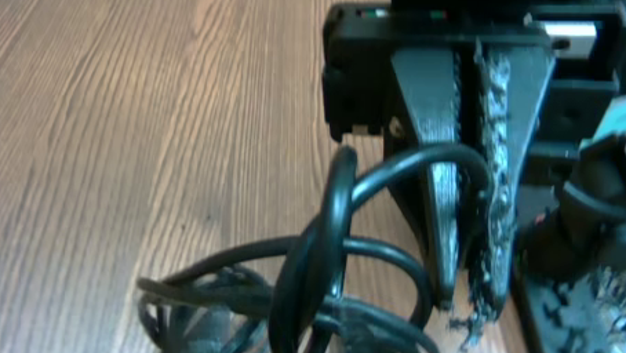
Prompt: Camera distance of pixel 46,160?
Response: Roughly 17 inches.

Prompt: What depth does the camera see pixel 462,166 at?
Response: Roughly 5 inches.

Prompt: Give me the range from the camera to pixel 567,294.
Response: Roughly 17 inches.

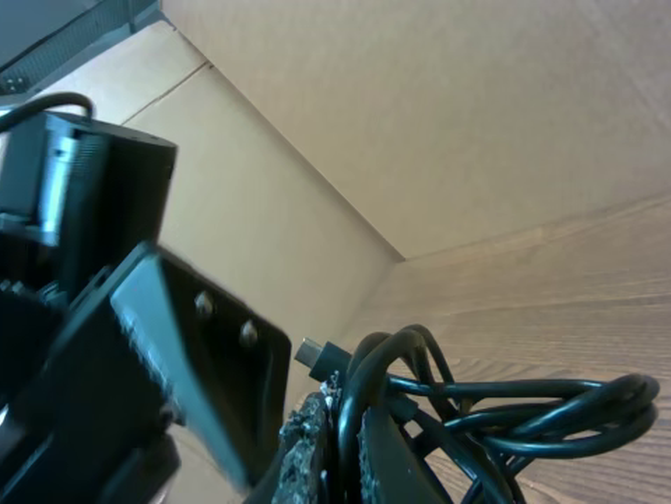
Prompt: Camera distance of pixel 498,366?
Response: Roughly 22 inches.

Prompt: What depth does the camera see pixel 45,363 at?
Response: Roughly 6 inches.

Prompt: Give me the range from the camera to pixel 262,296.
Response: Roughly 40 inches.

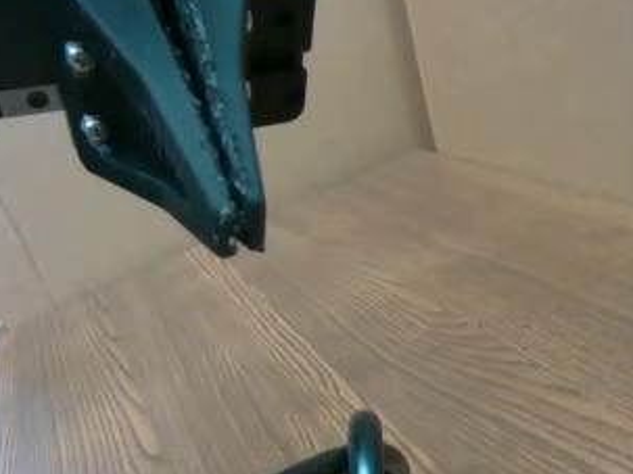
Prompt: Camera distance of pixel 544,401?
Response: Roughly 19 inches.

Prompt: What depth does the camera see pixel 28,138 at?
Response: Roughly 36 inches.

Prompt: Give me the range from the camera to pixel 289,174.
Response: Roughly 41 inches.

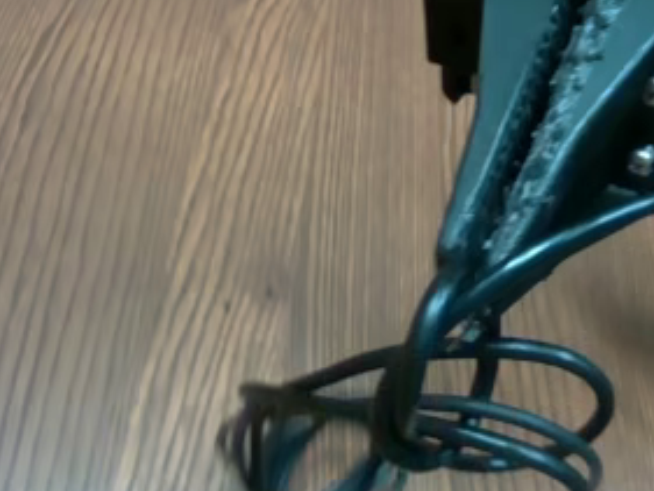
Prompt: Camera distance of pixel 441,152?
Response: Roughly 21 inches.

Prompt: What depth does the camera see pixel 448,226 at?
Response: Roughly 6 inches.

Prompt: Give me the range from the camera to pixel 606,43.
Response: Roughly 6 inches.

